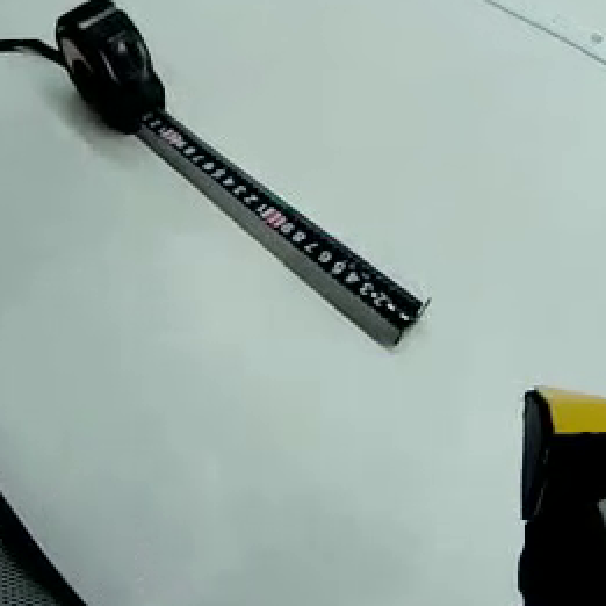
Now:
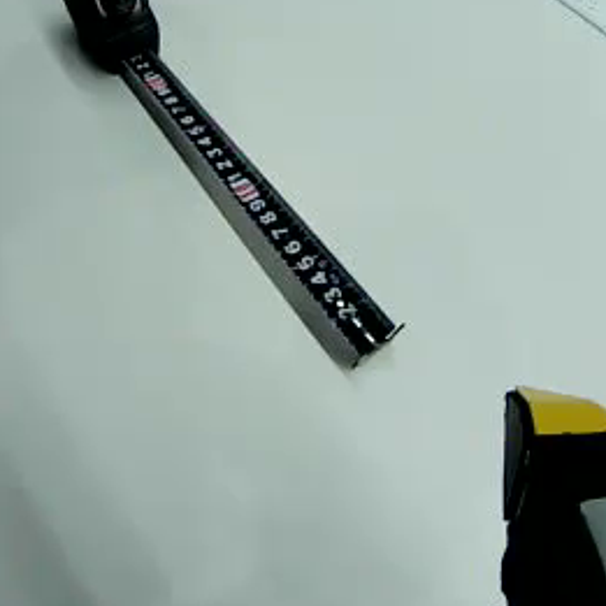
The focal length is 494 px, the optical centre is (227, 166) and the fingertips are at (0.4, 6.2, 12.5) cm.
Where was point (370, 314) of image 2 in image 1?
[400, 298]
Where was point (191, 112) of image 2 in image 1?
[210, 158]
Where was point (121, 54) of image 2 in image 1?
[134, 115]
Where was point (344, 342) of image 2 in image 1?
[384, 324]
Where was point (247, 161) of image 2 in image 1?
[269, 192]
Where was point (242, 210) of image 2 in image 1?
[276, 234]
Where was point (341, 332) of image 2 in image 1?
[381, 317]
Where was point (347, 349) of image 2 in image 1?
[387, 329]
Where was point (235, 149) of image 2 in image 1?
[256, 184]
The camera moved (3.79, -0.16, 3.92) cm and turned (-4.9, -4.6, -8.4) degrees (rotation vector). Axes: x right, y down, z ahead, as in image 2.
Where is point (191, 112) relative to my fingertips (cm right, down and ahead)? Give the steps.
In image 1: (210, 158)
Lens distortion: small
Without the rotation = (210, 158) rotated by (4.9, 4.6, 8.4) degrees = (254, 116)
Shift in x = 254 - 191 = 63 px
Pixels from centre = 254 - 227 = 27 px
Depth = (focal length × move right - pixels from centre × move ahead) / shift = (494 × 3.79 - 27 × 3.92) / 63 = (1872.26 - 105.84) / 63 = 1766.42 / 63 = 28.0 cm
Right of the camera = (x - centre x) × depth / focal length = (191 - 227) × 28.0 / 494 = -2.0 cm
Down from the camera = (y - centre y) × depth / focal length = (112 - 166) × 28.0 / 494 = -3.1 cm
From the fingertips = (right, down, depth) - fingertips = (-2.0, -3.1, 28.0) - (0.4, 6.2, 12.5) = (-2.4, -9.3, 15.5) cm
Between the fingers? no
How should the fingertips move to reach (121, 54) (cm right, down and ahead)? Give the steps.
In image 1: (134, 115)
Lens distortion: small
Without the rotation = (134, 115) rotated by (4.9, 4.6, 8.4) degrees = (185, 63)
Shift in x = 185 - 121 = 64 px
Pixels from centre = 185 - 227 = -42 px
Depth = (focal length × move right - pixels from centre × move ahead) / shift = (494 × 3.79 - (-42) × 3.92) / 64 = (1872.26 - (-164.64)) / 64 = 2036.9 / 64 = 31.8 cm
Right of the camera ≈ -7.0 cm
Down from the camera ≈ -7.5 cm
From the fingertips = (right, down, depth) - fingertips = (-7.0, -7.5, 31.8) - (0.4, 6.2, 12.5) = (-7.4, -13.7, 19.3) cm
Between the fingers? no
